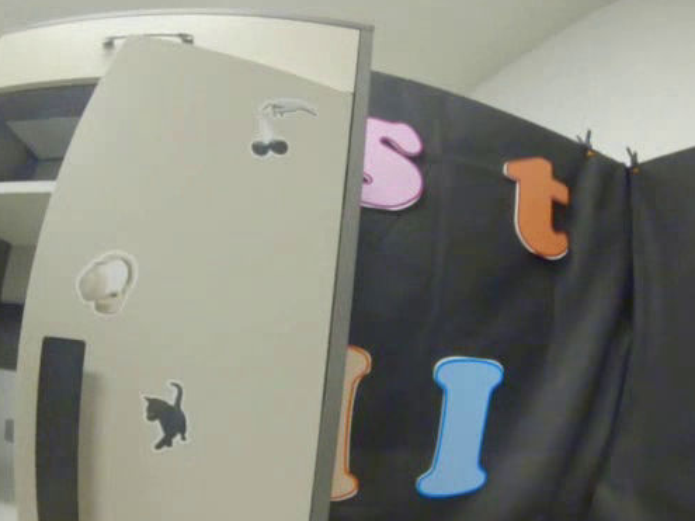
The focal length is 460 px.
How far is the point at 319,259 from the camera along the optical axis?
1.424ft

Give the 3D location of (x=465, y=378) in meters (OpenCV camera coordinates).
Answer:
(0.241, 0.260, 0.853)

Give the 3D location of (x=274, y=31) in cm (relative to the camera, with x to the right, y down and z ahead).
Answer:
(-9.0, -36.7, 54.6)

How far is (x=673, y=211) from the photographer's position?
3.351ft

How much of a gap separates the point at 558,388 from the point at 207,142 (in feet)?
2.991

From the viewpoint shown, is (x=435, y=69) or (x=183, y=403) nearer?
(x=183, y=403)

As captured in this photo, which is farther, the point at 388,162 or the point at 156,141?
the point at 388,162

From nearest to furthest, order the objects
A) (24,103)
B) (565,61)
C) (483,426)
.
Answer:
(24,103) → (483,426) → (565,61)

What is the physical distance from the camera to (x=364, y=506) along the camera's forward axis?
2.393 feet

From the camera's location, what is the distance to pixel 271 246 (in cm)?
41.0

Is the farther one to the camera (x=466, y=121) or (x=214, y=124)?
(x=466, y=121)

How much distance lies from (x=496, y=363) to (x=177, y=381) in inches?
28.40

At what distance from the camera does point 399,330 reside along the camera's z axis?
2.744 ft

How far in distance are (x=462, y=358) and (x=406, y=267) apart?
235 mm

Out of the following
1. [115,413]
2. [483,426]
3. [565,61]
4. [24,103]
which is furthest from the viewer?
[565,61]

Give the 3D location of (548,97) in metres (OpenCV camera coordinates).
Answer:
(0.873, -0.870, 1.758)

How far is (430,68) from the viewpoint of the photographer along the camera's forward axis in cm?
230.8

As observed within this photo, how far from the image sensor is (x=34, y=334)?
0.914 feet

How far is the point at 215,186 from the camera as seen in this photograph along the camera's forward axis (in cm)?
39.2

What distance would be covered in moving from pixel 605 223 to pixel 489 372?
2.011 ft

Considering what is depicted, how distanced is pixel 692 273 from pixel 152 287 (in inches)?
46.87

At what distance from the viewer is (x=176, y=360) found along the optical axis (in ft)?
1.115

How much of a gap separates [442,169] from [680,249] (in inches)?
27.03
